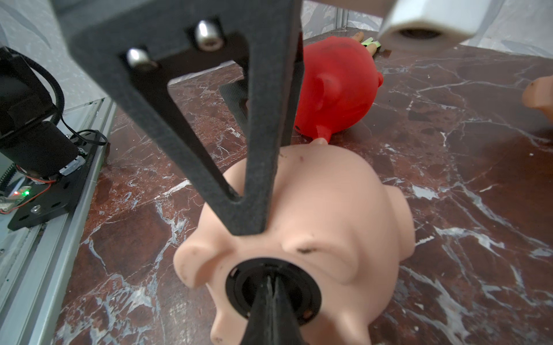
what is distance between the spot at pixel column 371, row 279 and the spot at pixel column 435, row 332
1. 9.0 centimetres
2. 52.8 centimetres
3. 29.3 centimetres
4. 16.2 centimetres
1
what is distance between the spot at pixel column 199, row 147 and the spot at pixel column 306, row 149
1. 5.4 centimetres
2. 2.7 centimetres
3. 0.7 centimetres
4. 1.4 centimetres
1
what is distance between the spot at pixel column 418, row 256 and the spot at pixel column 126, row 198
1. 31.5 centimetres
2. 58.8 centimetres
1
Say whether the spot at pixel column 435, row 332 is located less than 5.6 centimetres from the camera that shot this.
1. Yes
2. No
2
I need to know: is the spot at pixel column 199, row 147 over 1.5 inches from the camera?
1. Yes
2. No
1
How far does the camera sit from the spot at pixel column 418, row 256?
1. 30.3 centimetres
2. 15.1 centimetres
2
